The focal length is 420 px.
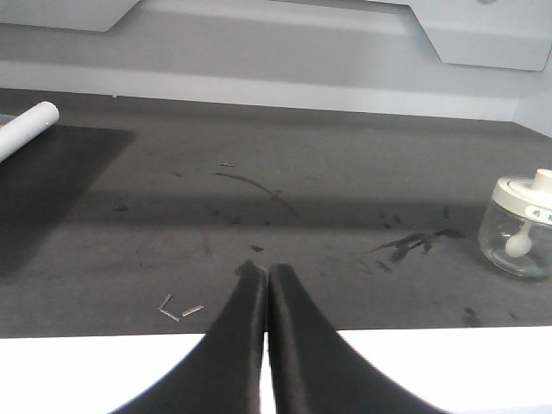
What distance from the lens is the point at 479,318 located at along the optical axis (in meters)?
0.366

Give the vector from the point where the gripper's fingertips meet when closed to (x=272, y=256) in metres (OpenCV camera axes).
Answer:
(0.006, 0.037, 0.297)

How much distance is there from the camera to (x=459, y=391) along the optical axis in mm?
273

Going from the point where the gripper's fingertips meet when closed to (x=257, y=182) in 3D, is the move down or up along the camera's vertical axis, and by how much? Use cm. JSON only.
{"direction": "up", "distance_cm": 3.8}

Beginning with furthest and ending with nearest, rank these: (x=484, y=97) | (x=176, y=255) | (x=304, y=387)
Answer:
(x=484, y=97) > (x=176, y=255) > (x=304, y=387)

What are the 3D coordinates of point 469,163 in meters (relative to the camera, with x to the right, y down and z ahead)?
(0.358, -0.043, 0.750)

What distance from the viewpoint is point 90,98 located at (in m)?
0.883

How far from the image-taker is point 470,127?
0.986 meters

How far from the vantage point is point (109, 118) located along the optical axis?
2.547 ft

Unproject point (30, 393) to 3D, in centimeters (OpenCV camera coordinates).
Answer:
(-13.1, 11.5, 23.9)

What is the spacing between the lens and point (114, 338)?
27.8 centimetres

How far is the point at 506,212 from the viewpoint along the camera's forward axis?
416 millimetres

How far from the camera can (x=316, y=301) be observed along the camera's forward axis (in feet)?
1.192

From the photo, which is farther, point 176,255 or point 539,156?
point 539,156

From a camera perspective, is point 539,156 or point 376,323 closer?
point 376,323

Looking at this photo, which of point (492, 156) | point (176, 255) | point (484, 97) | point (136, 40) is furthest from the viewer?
point (484, 97)

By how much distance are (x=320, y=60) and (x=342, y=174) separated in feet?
1.343

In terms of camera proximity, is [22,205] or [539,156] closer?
[22,205]

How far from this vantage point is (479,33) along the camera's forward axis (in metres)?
0.949

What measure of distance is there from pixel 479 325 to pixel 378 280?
8.9cm

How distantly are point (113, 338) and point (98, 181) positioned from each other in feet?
0.973

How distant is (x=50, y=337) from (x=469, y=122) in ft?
3.312

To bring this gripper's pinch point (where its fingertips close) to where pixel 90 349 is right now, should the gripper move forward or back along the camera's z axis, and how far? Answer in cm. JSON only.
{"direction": "forward", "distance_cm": 14.9}

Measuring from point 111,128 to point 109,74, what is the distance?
24.7cm

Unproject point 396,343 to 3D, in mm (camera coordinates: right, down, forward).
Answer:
(92, 110, 301)

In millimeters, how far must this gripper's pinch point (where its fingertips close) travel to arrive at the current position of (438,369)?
221

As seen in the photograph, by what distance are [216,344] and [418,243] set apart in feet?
1.430
